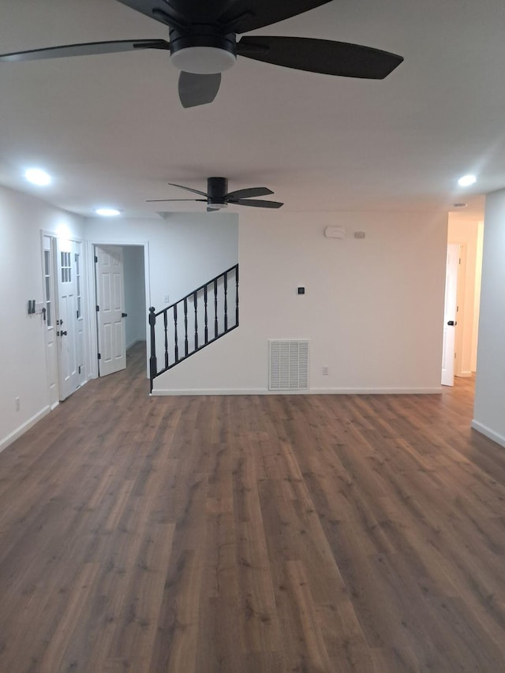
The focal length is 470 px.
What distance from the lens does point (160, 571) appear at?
2629mm

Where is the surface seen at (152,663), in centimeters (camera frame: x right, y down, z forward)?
(-42, 138, 199)

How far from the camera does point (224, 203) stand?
13.7 feet

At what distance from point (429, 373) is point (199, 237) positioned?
3.90 meters

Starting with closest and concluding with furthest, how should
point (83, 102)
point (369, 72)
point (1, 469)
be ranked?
point (369, 72)
point (83, 102)
point (1, 469)

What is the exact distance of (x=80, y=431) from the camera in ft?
16.3

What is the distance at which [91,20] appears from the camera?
158 centimetres

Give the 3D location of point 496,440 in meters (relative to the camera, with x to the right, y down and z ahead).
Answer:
(2.41, 1.03, 4.68)

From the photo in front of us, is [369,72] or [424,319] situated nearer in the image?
[369,72]

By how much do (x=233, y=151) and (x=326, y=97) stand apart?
115cm

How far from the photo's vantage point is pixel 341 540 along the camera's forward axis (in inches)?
116

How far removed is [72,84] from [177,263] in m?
5.20

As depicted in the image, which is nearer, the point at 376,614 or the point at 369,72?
the point at 369,72

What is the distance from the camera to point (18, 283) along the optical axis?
4.76 metres

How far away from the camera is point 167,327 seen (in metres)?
7.37

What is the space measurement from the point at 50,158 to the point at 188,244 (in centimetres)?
387

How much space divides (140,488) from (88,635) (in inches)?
59.5

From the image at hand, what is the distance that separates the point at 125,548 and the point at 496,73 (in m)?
3.07

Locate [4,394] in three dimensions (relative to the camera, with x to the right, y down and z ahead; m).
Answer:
(-2.33, 0.55, 4.45)

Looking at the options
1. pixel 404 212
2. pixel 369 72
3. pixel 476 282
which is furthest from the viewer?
pixel 476 282

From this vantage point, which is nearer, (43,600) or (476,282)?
(43,600)

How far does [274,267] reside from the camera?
6352mm

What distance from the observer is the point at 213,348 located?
21.1 feet
